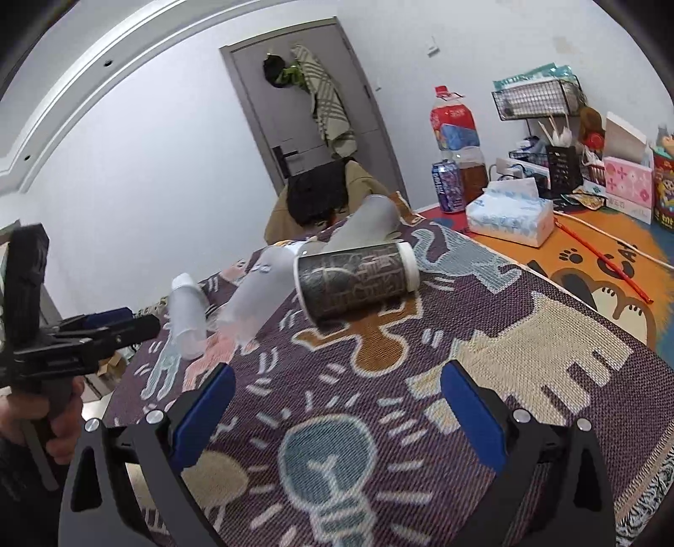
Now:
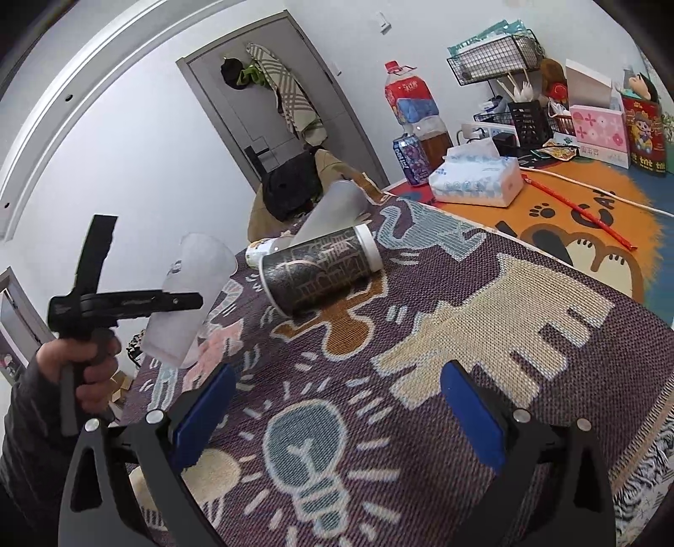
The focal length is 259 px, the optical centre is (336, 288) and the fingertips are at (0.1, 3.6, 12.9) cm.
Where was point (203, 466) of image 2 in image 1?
[204, 470]
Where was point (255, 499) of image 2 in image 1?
[265, 513]
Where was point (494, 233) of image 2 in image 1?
[528, 271]
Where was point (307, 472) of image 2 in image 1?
[330, 490]
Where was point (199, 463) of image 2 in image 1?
[199, 466]
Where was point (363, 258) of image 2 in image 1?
[403, 276]
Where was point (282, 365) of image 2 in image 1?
[304, 374]
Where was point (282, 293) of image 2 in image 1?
[314, 298]
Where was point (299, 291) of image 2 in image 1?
[333, 300]
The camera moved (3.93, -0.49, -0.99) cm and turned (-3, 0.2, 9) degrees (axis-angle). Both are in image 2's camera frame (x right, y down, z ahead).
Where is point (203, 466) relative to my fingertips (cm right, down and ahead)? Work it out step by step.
Same point in image 1: (204, 470)
Lens distortion: too large to triangulate
Depth by eye ≈ 19.8 cm
Right of the camera ≈ -14.1 cm
Down from the camera ≈ 18.8 cm
From the fingertips = (right, down, depth) - fingertips = (-14.1, 18.8, 19.8) - (0.1, 3.6, 12.9) = (-14.2, 15.2, 6.9) cm
If I closed now, would that point be between the fingertips? no
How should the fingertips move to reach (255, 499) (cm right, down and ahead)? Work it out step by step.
Same point in image 1: (265, 513)
Lens distortion: too large to triangulate
Depth by eye ≈ 15.4 cm
Right of the camera ≈ -6.7 cm
Down from the camera ≈ 17.6 cm
From the fingertips = (right, down, depth) - fingertips = (-6.7, 17.6, 15.4) - (0.1, 3.6, 12.9) = (-6.8, 14.0, 2.5) cm
If I closed now, would that point be between the fingertips? no
